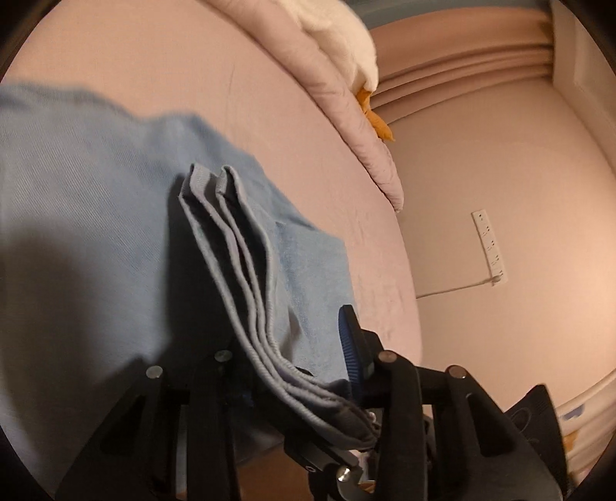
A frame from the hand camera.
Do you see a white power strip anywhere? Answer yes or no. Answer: yes
